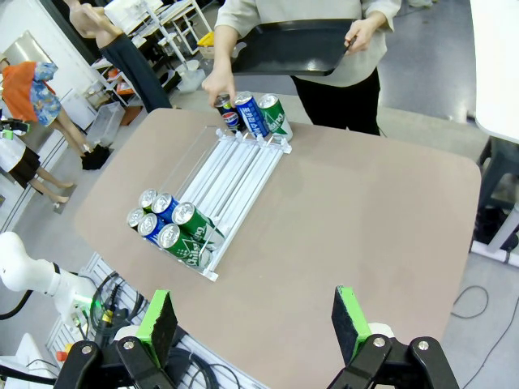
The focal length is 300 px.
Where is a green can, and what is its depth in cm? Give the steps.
Location: (269, 103)
Endpoints: (266, 122), (285, 114)
Apparent size = sqrt((285 - 266)**2 + (122 - 114)**2) = 21 px
Actual size ~ 5.0 cm
Depth = focal length * actual size / apparent size = 300 * 5.0 / 21 = 71.4 cm
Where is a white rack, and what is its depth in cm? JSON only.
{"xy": [224, 185], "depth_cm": 75.4}
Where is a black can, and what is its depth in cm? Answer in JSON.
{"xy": [229, 113], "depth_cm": 78.4}
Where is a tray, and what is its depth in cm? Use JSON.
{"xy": [296, 48], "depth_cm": 69.7}
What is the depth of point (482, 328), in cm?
100.4
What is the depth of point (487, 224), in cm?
119.0
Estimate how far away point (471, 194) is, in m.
0.50
